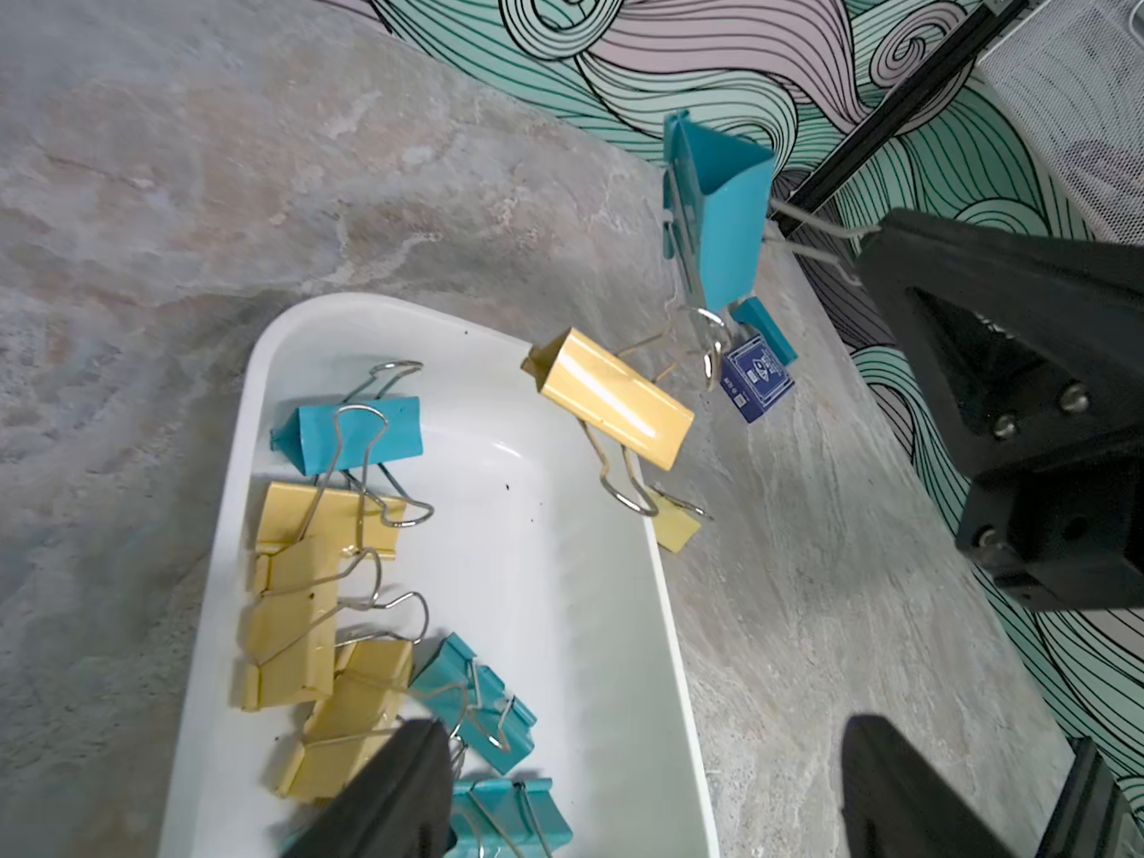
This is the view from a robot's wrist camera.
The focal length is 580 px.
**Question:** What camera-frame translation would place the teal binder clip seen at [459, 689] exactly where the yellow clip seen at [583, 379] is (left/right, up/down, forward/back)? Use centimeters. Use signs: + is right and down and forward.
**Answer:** (5.4, -10.8, -6.0)

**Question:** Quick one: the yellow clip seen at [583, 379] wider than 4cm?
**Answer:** No.

